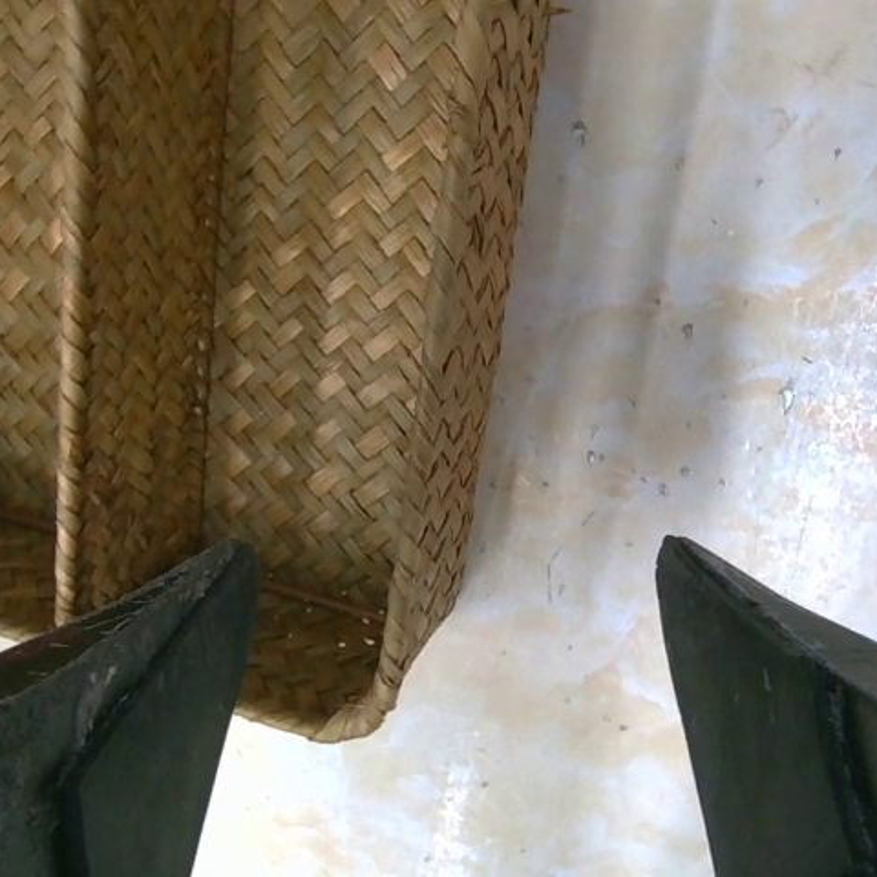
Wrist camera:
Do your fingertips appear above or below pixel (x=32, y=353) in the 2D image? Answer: The fingertips appear below pixel (x=32, y=353) in the 2D image.
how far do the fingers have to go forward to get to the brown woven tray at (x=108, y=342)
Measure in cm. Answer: 5.8 cm.
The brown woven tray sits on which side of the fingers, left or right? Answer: The brown woven tray? left.
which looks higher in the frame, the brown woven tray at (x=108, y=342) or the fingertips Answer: In the frame, the brown woven tray at (x=108, y=342) appears higher than the fingertips.
